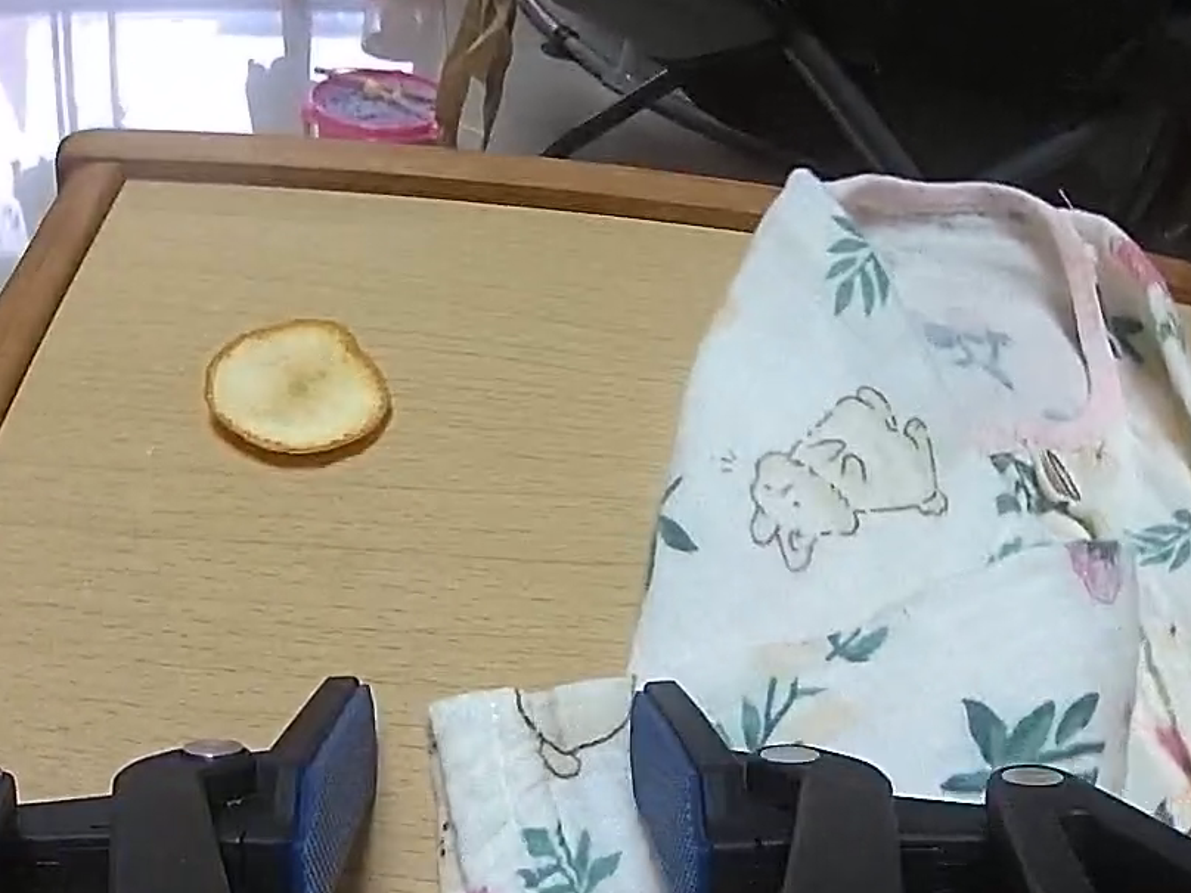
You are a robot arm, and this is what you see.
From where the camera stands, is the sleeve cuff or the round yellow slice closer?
The closer one is the sleeve cuff.
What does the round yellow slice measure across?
Roughly 4.0 centimeters.
